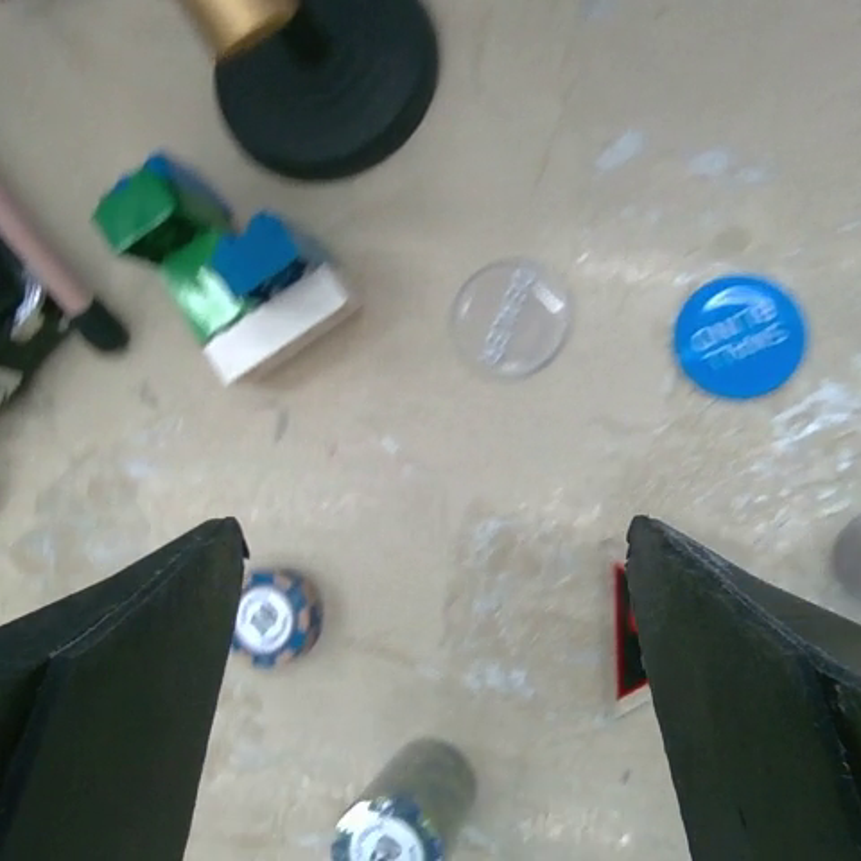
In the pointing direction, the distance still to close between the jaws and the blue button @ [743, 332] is 0.159 meters.
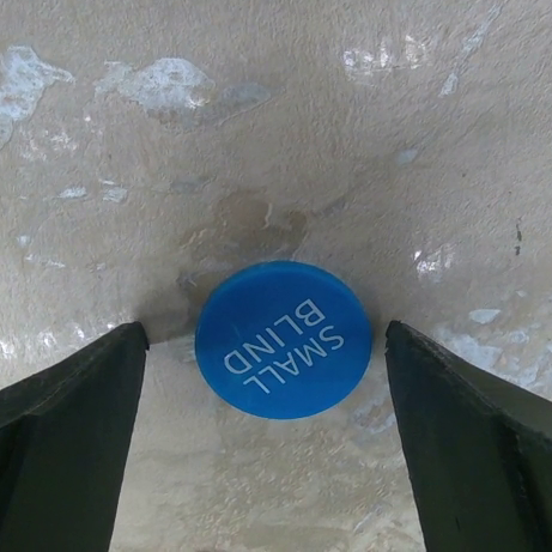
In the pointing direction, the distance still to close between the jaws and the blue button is 0.005 meters.
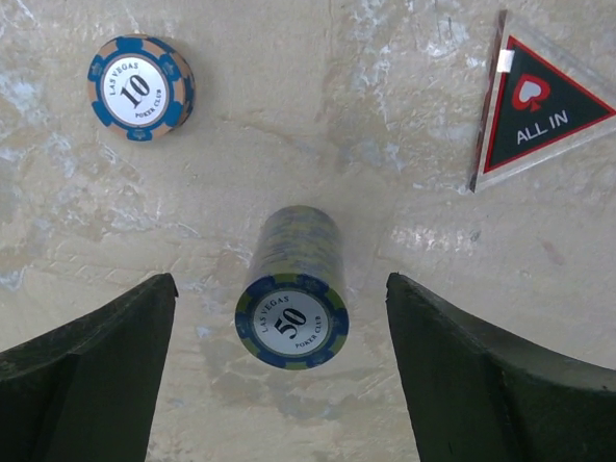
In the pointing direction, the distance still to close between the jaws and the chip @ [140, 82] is 0.081 meters.
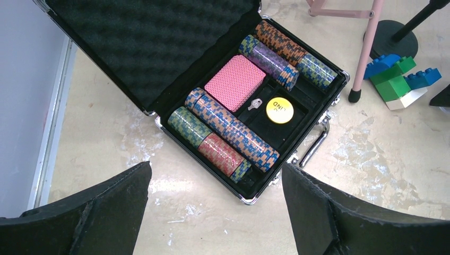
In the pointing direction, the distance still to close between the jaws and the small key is 0.236 meters.
